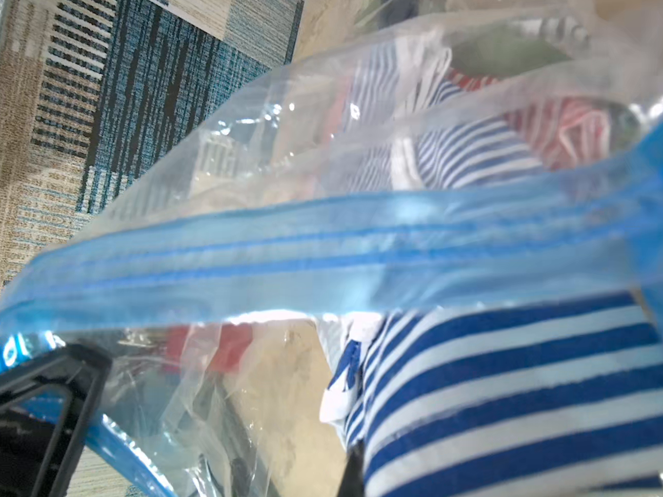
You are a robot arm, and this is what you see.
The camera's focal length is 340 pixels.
Pick the farther one: pixel (x=75, y=433) or pixel (x=35, y=82).
A) pixel (x=75, y=433)
B) pixel (x=35, y=82)
B

Along the viewing direction, how far away is pixel (x=51, y=360)?
A) 14.3 centimetres
B) 7.6 centimetres
A

distance camera pixel (x=286, y=5)
A) 114.4 centimetres
B) 68.6 centimetres
B

Tell me how far it is between pixel (x=75, y=433) and pixel (x=55, y=386).
A) 1.1 centimetres
B) 4.4 centimetres
C) 2.2 centimetres
C

Tell me the distance from the camera to pixel (x=151, y=110).
A) 291.6 centimetres
B) 60.7 centimetres
C) 638.9 centimetres
D) 133.1 centimetres
B

Using depth, how far is pixel (x=30, y=166) from pixel (x=51, y=360)?
A) 53.3 centimetres
B) 256.8 centimetres
C) 117.1 centimetres
A

Which is closer to where the photo was taken from, pixel (x=30, y=166) or pixel (x=55, y=386)?
A) pixel (x=55, y=386)
B) pixel (x=30, y=166)
A

